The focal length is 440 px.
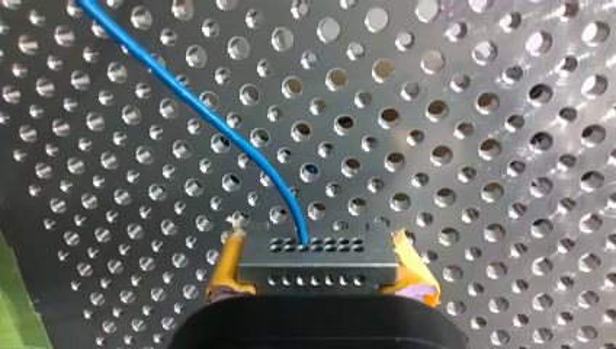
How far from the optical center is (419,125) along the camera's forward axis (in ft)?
0.626

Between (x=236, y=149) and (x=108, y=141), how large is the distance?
0.216 ft

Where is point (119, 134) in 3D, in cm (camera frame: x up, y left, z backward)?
(2.6, 9.4, -21.7)

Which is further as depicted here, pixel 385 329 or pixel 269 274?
pixel 269 274

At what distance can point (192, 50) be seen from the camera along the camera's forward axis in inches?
7.66

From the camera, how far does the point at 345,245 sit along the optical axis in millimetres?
130

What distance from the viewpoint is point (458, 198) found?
0.200 metres

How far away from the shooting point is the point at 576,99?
177mm

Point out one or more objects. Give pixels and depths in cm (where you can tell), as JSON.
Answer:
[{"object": "black rectangular connector", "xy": [317, 261], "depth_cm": 12.0}, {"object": "thin blue cable", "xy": [218, 124]}]

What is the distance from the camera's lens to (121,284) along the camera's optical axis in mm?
252

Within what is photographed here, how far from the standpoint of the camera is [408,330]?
3.09 inches

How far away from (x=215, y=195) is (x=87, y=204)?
0.073 meters

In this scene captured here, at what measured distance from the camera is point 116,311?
0.263 m

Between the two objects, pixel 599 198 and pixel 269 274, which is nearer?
pixel 269 274

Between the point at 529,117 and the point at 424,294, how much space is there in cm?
10.4

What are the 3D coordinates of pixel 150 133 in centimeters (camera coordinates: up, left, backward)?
(2.6, 7.8, -21.3)

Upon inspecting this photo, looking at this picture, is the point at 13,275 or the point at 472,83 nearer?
the point at 472,83
